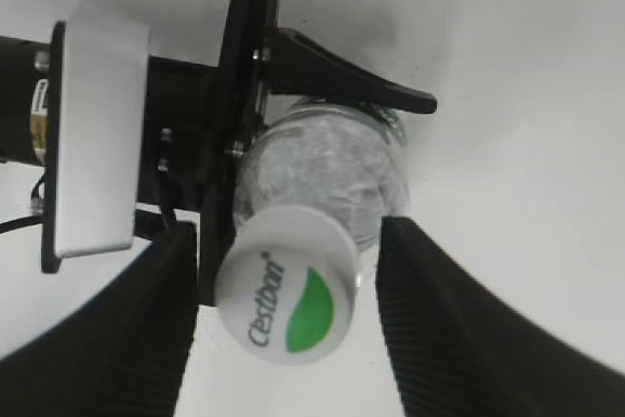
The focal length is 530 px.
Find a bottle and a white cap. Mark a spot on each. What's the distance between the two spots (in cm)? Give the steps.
Bottle: pixel (320, 179), depth ≈ 16.0 cm
White cap: pixel (287, 278), depth ≈ 10.6 cm
Offset across the image ≈ 1.9 cm
Depth offset = 16.0 − 10.6 = 5.4 cm
Straight-line distance = √(offset across the image² + depth offset²) = √(1.9² + 5.4²) = 5.7 cm
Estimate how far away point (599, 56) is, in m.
0.239
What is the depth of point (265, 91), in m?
0.214
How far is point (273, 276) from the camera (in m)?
0.107
